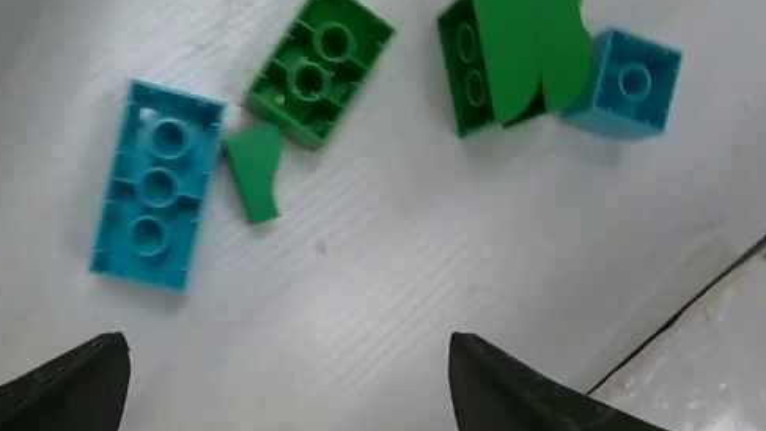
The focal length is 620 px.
1. With a horizontal ruler's zero at the left edge of the photo, which has the larger reading, the small teal brick at pixel (x=623, y=104) or the green brick at pixel (x=309, y=82)?
a. the small teal brick
b. the green brick
a.
2. Suppose the small teal brick at pixel (x=623, y=104) gets carried past the green brick at pixel (x=309, y=82) to its far side. Would it go right or left across the image?
a. right
b. left
b.
